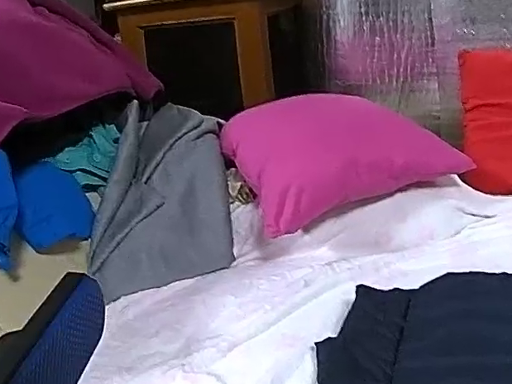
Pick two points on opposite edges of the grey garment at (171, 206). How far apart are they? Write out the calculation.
True size ≈ 23.3 cm
Edge pixels: (100, 198), (228, 213)
Size in pixels = √((228 - 100)² + (213 - 198)²) = 129 px
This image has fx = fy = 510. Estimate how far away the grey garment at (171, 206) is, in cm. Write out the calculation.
Distance from the camera = focal length × true size / size in pixels = 510 × 23.3 / 129 = 92.1 cm
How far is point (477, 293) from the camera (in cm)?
58.9
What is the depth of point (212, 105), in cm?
125.8
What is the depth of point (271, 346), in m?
0.627
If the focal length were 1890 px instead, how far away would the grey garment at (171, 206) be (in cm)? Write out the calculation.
Distance from the camera = focal length × true size / size in pixels = 1890 × 23.3 / 129 = 341.4 cm
